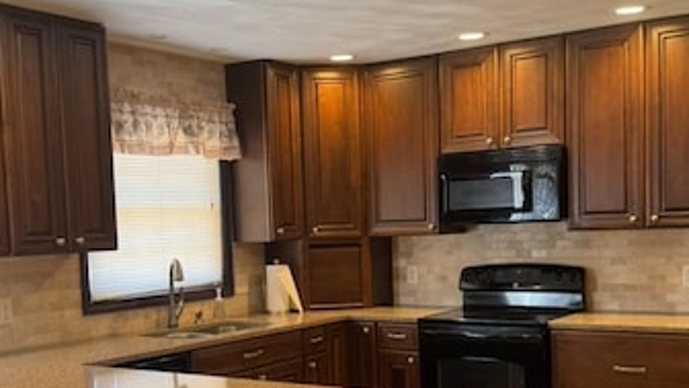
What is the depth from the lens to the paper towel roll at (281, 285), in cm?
541.8
